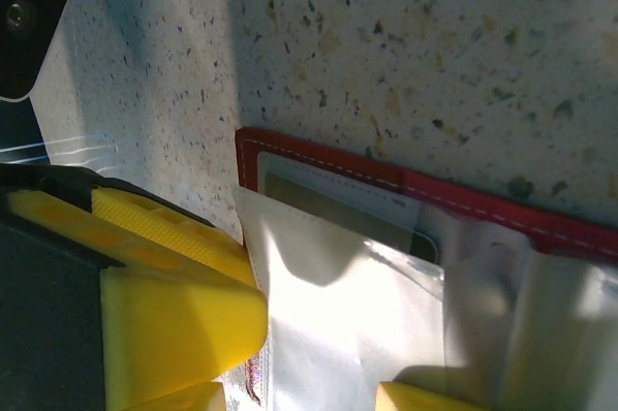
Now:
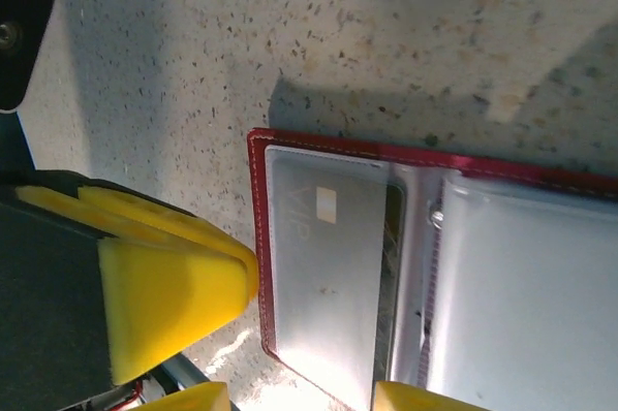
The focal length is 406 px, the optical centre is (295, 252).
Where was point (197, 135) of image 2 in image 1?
[186, 123]
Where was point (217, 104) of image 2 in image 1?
[207, 86]
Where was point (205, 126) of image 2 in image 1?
[193, 112]
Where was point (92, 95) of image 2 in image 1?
[80, 59]
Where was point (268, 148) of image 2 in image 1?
[261, 154]
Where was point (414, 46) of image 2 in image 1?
[512, 21]
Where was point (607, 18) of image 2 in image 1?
out of view
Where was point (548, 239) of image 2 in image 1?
out of view
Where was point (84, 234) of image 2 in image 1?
moved
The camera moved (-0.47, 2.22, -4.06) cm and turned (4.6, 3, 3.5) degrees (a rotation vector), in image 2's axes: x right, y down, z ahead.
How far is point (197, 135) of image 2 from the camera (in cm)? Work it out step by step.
Match in image 1: (186, 123)
Lens distortion: small
Without the rotation = (186, 123) rotated by (-4.6, -3, -3.5) degrees = (159, 164)
Disparity in x = 159 - 197 = -38 px
Pixels from centre = 159 - 295 = -136 px
Depth = (focal length × move right - pixels from centre × move ahead) / disparity = (406 × (-0.47) - (-136) × (-4.06)) / (-38) = (-190.82 - 552.16) / (-38) = -742.98 / (-38) = 19.6 cm
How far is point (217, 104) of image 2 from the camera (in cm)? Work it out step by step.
Match in image 1: (207, 86)
Lens distortion: small
Without the rotation = (207, 86) rotated by (-4.6, -3, -3.5) degrees = (178, 127)
Disparity in x = 178 - 217 = -39 px
Pixels from centre = 178 - 295 = -117 px
Depth = (focal length × move right - pixels from centre × move ahead) / disparity = (406 × (-0.47) - (-117) × (-4.06)) / (-39) = (-190.82 - 475.02) / (-39) = -665.84 / (-39) = 17.1 cm
